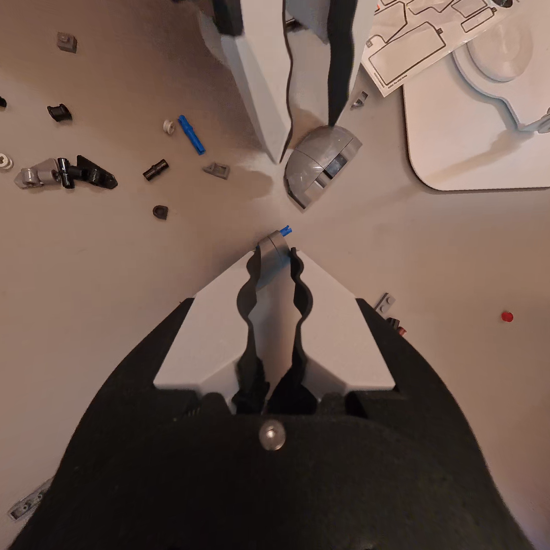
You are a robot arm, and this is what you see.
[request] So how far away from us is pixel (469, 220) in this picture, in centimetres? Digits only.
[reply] 18.9
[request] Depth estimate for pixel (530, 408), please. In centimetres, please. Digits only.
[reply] 19.8
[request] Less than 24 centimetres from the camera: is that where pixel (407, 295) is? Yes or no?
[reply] yes
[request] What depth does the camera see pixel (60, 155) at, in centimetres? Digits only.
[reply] 13.6
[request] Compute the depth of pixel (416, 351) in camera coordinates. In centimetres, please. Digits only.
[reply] 7.2
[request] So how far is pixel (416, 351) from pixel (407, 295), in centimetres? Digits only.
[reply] 12.1
